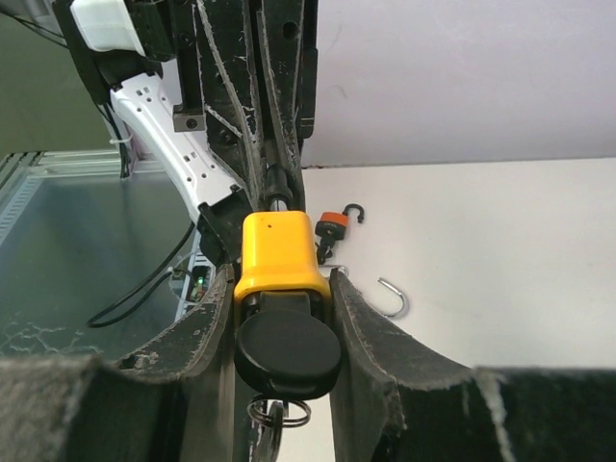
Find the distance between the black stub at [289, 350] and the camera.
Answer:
about 89 mm
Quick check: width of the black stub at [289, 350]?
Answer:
about 20 mm
